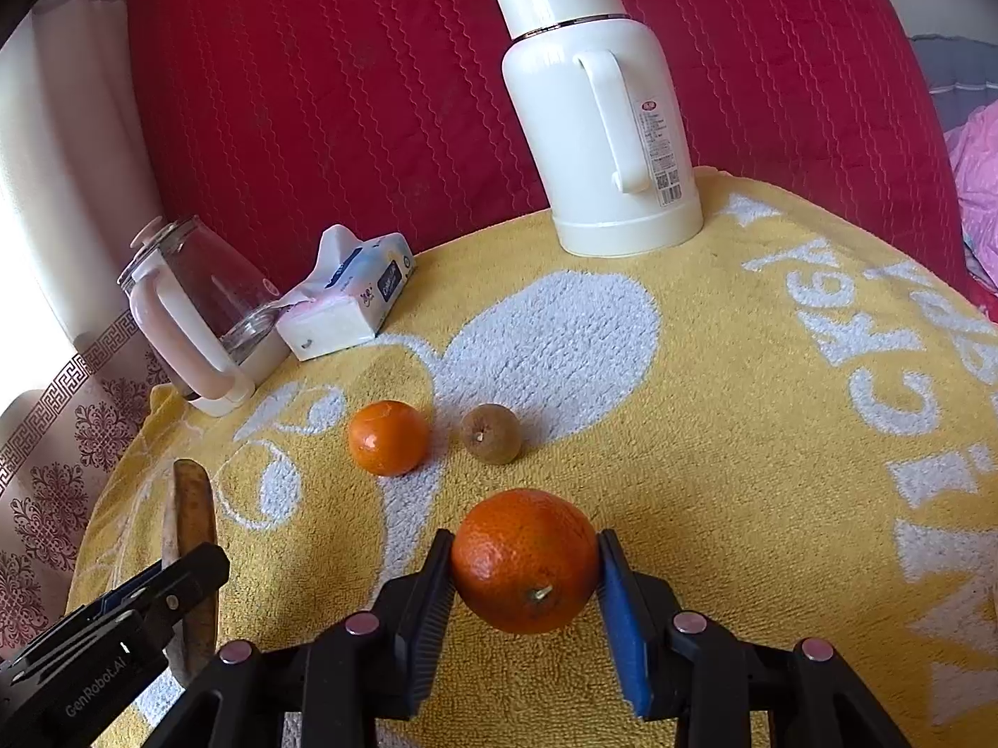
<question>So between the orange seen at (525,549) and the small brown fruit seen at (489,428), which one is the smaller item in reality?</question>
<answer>The small brown fruit.</answer>
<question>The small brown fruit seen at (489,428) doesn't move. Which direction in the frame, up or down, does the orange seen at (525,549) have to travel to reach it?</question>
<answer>Up.</answer>
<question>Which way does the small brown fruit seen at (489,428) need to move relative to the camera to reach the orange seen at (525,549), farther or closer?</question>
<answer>Closer.</answer>
